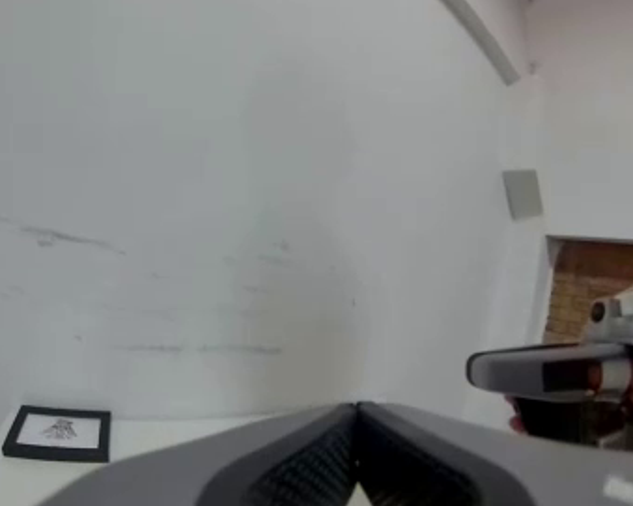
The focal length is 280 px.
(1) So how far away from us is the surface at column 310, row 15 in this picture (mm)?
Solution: 530
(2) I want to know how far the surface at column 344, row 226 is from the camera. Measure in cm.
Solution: 61.0
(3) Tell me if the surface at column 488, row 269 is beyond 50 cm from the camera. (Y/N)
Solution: Y
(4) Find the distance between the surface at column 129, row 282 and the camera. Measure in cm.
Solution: 40.2
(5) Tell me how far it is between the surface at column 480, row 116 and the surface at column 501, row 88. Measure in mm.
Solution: 327
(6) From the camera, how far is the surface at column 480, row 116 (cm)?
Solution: 92.5
